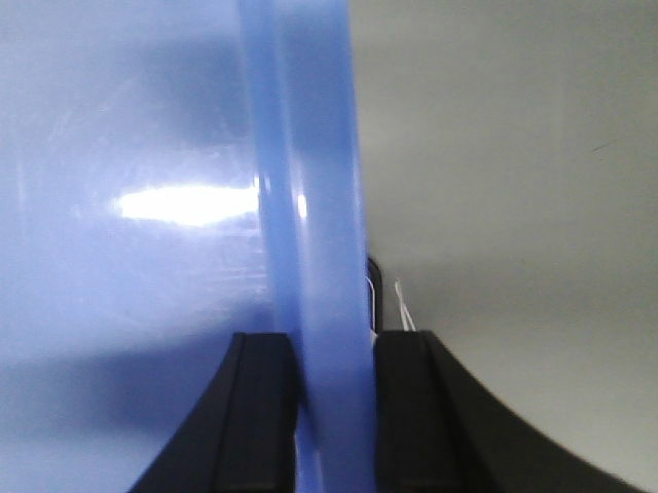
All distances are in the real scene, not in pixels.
Query: Calculate the distance from point <49, 125> to point <411, 341>.
Result: 4.2 in
Query: Point <341, 279> — depth?
Result: 4.2 in
Query: What's the spatial distance between point <341, 279> and point <32, 346>?
Result: 3.8 in
Query: What is the depth value of point <32, 346>?
Result: 5.6 in
